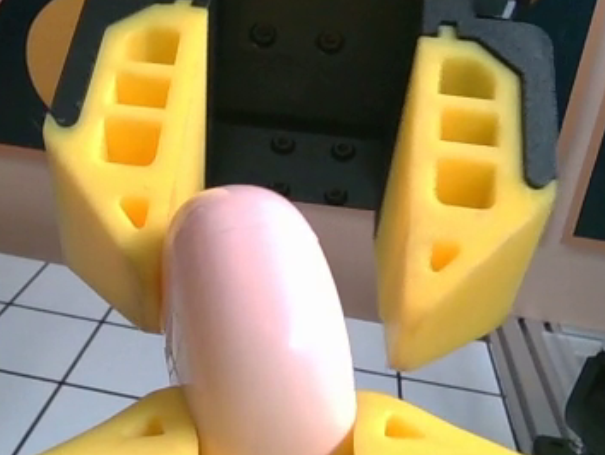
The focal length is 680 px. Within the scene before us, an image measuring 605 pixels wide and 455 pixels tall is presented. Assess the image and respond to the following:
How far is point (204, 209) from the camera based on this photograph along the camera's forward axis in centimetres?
8.8

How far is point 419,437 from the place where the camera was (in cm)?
8.1

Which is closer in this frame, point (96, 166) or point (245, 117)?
point (96, 166)

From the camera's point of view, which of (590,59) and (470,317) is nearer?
(470,317)

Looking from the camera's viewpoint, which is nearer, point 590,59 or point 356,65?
point 356,65

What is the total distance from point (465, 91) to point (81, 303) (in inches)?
25.02

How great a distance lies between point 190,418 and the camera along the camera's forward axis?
0.08m

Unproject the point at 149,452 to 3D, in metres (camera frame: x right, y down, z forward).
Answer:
(-0.017, 0.024, 0.074)

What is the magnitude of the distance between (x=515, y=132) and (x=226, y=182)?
0.279 ft

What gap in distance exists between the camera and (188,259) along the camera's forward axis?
0.277ft

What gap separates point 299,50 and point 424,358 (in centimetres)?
8.2

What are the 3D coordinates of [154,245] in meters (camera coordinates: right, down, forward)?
(-0.024, 0.003, 0.108)

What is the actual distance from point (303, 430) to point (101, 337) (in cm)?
61.8

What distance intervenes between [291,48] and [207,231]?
90 millimetres

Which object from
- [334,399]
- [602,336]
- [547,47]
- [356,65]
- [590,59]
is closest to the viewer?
[334,399]

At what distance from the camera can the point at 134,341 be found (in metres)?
0.66

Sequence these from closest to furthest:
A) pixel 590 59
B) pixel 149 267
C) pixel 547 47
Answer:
pixel 149 267, pixel 547 47, pixel 590 59

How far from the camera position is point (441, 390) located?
663mm

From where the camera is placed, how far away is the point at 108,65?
12.6cm

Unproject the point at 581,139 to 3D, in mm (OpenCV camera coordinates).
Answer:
(293, -94, 725)

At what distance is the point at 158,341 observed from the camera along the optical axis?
26.27 inches

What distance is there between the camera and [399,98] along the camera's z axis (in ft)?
0.55

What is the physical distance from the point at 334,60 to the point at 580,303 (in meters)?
0.72
